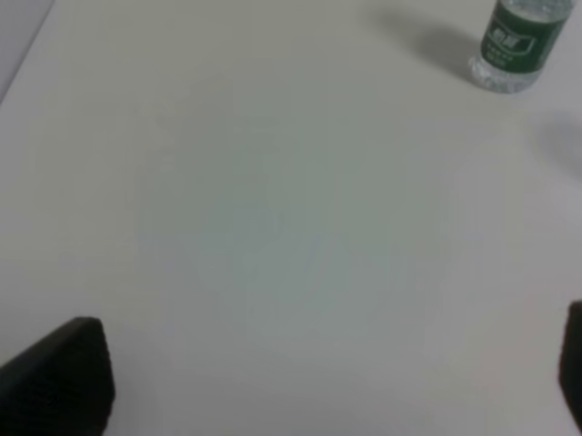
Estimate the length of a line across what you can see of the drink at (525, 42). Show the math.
Actual span ≈ 5.1 cm
Edge pixels: (487, 25), (549, 53)
Apparent span = √((549 - 487)² + (53 - 25)²) = 68 px
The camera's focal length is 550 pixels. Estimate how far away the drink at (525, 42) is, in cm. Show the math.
Distance = focal length · actual span / apparent span = 550 · 5.1 / 68 = 41.2 cm
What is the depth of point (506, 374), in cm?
33.5
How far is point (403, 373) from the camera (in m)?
0.34
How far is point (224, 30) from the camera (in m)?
0.51
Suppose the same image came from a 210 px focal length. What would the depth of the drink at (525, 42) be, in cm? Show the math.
Distance = focal length · actual span / apparent span = 210 · 5.1 / 68 = 15.8 cm
